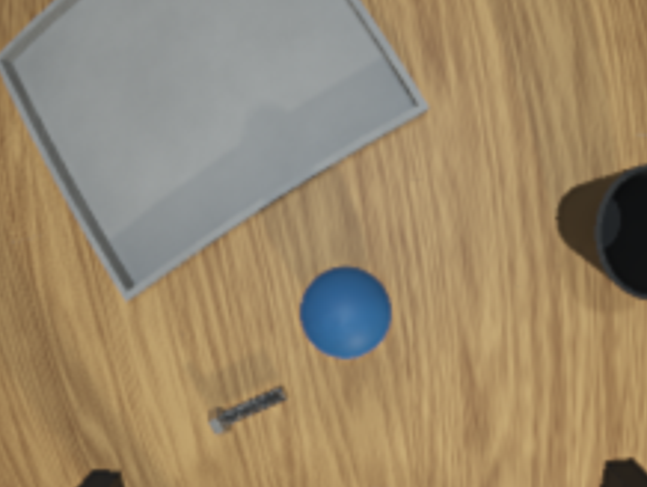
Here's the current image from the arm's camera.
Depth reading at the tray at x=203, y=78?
13.6 in

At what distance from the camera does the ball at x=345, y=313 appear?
11.7 in

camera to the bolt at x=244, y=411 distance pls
14.0 in

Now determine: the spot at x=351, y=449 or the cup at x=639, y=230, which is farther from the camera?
the spot at x=351, y=449

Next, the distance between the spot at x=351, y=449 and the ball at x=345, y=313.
5.1 in

